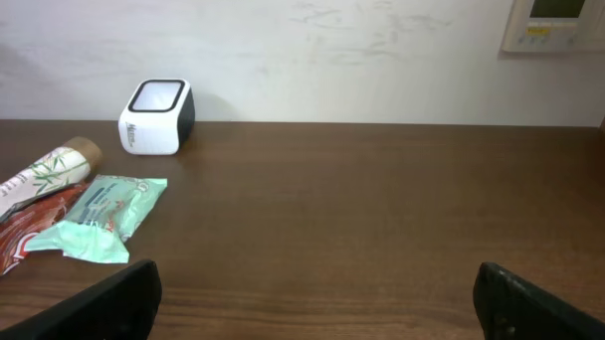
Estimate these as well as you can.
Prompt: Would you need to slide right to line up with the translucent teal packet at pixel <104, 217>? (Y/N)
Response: N

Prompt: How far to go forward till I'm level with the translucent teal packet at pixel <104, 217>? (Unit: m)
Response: Still 0.190 meters.

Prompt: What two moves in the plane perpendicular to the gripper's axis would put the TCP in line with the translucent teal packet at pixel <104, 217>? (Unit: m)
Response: You'd move 0.208 meters left and 0.111 meters down.

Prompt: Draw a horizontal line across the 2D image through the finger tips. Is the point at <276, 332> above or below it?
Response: The point at <276, 332> appears below the finger tips in the 2D image.

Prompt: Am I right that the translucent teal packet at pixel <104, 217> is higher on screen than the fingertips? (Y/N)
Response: Y.

